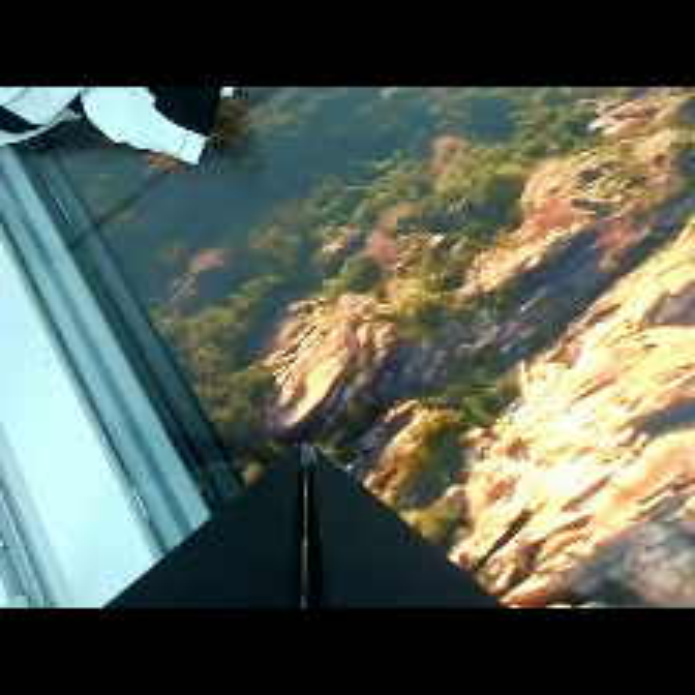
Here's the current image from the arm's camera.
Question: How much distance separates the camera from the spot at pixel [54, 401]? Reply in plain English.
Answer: From where the picture was taken, the spot at pixel [54, 401] is about 54.1 cm away.

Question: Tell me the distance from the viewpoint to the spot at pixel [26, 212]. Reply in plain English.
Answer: The spot at pixel [26, 212] is at a depth of 61.4 cm.

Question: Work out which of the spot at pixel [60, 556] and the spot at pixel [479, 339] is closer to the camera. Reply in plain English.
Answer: For the spot at pixel [60, 556] versus the spot at pixel [479, 339], closer to the camera is the spot at pixel [479, 339].

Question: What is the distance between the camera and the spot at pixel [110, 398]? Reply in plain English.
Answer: The range from the camera to the spot at pixel [110, 398] is 52.2 cm.

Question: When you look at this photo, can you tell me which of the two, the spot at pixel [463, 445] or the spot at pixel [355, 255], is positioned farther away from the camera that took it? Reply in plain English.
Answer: Given the spot at pixel [463, 445] and the spot at pixel [355, 255], the farther one from the lens is the spot at pixel [355, 255].

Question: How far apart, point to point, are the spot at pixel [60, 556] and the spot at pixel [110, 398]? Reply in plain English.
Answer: In the real scene, the spot at pixel [60, 556] and the spot at pixel [110, 398] are separated by 11.6 cm, point to point.

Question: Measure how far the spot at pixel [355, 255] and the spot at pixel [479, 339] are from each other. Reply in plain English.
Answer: The segment joining the spot at pixel [355, 255] and the spot at pixel [479, 339] has a length of 10.8 cm.

